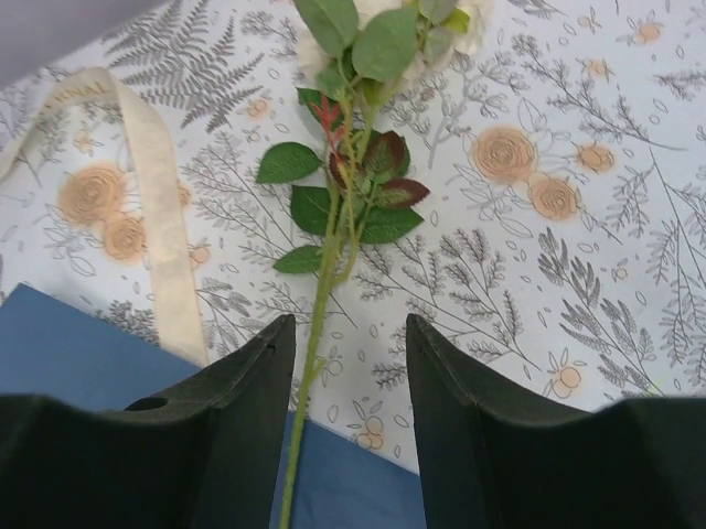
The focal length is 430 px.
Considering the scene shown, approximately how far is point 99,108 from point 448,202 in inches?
9.78

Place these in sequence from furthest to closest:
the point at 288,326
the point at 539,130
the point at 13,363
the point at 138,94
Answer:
the point at 138,94, the point at 539,130, the point at 13,363, the point at 288,326

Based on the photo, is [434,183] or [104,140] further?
[104,140]

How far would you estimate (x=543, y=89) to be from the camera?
28.0 centimetres

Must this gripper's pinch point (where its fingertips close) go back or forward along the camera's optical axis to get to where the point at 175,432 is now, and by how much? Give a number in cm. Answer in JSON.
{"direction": "back", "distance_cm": 9.8}

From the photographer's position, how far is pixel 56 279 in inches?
10.40

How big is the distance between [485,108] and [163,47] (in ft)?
0.76

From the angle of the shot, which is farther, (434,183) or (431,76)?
(431,76)

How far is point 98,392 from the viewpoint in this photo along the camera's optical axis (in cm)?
23.2

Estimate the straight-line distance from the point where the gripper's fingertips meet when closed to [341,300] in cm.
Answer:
9.9

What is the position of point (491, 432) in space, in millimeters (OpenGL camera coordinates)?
(18, -22, -57)

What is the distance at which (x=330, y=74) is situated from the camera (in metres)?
0.26

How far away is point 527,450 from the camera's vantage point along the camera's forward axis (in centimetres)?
4.7

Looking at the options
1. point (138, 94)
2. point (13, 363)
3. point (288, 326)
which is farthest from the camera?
point (138, 94)

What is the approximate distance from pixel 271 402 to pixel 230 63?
0.27 metres

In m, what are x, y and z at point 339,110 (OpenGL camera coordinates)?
(-0.008, 0.094, -0.255)

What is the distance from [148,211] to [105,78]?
0.340 ft

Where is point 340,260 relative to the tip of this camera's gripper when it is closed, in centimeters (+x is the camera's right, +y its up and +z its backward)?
(-0.6, 2.4, -10.5)

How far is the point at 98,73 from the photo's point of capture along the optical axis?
0.968 feet

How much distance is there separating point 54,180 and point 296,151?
0.564ft

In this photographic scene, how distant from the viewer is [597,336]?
0.766 ft

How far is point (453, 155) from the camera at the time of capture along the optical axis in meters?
0.27

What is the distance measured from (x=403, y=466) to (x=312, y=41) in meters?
0.27

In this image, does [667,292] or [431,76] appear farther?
[431,76]

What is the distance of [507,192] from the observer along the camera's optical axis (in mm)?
261

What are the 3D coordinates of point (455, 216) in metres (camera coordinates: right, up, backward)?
(0.061, 0.032, -0.259)

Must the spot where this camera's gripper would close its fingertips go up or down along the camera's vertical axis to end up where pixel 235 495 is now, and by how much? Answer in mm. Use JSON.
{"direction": "down", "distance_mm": 21}
